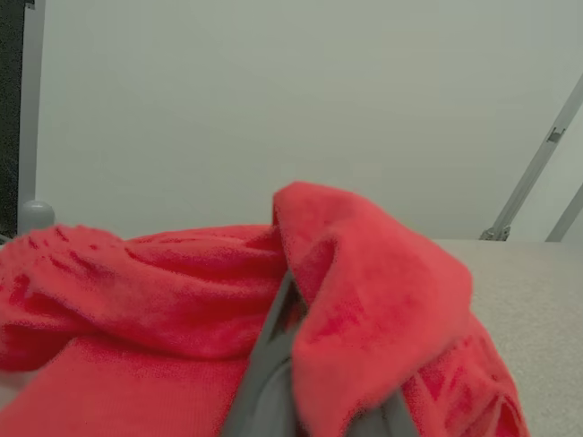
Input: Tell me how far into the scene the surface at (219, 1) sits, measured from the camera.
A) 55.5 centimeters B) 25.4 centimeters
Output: A
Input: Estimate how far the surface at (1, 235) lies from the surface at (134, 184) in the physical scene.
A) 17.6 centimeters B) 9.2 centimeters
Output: A
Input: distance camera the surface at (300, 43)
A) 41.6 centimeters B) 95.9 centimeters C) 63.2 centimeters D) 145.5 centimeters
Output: C
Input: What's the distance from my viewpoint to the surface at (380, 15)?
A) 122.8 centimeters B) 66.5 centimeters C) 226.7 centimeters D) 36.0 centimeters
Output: B
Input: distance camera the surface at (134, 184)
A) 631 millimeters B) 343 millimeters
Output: A
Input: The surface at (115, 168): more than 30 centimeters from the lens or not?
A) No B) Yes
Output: B
